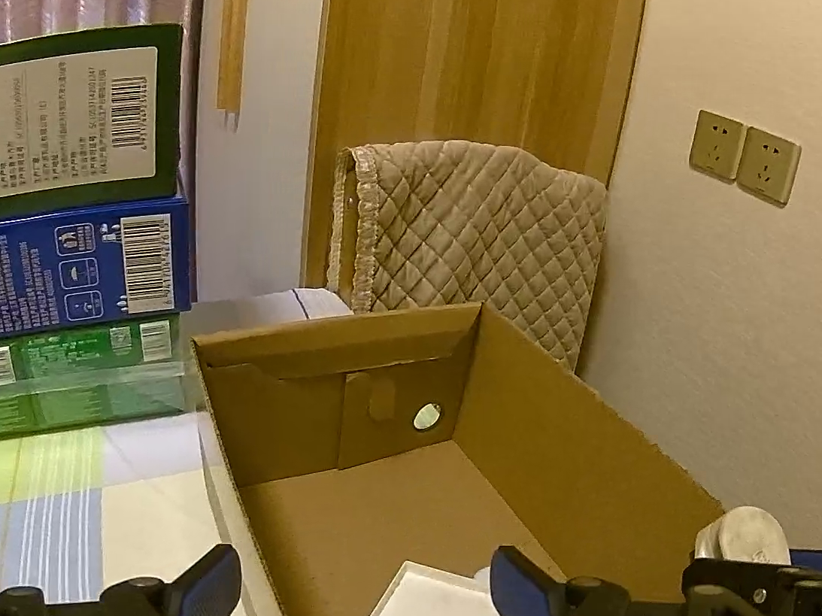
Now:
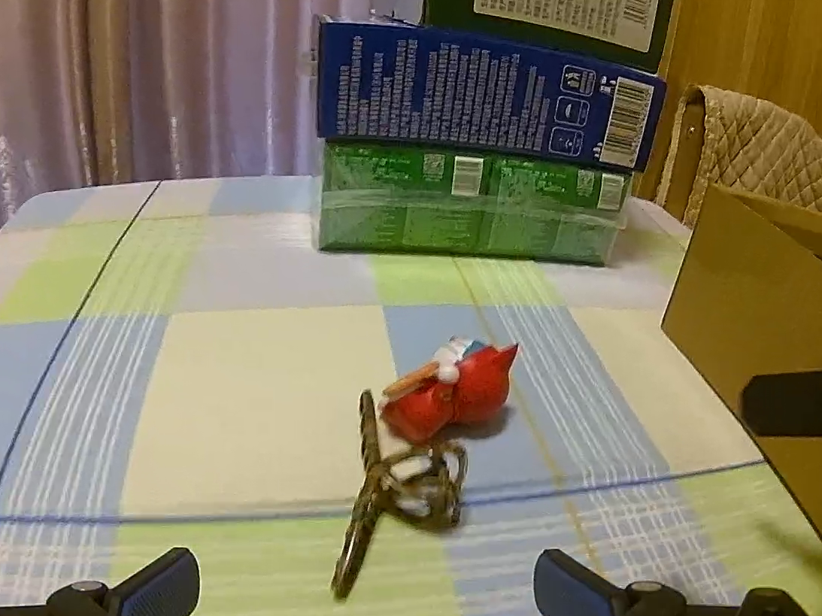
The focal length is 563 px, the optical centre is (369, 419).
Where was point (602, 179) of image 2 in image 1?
[140, 330]
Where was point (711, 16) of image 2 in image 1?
[370, 61]
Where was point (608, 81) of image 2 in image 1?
[109, 228]
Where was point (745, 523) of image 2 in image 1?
out of view
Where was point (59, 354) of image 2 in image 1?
out of view
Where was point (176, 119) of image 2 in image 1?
out of view
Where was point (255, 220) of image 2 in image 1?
out of view
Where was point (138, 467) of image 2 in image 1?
out of view
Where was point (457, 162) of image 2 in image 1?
out of view
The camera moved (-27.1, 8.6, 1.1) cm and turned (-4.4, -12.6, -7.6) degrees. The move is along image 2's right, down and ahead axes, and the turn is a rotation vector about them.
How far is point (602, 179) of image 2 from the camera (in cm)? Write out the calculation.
Same point in image 1: (140, 330)
Lens distortion: too large to triangulate
Depth ~ 41.6 cm
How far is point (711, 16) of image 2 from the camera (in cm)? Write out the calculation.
Same point in image 1: (370, 61)
Lens distortion: too large to triangulate
Depth ~ 48.0 cm
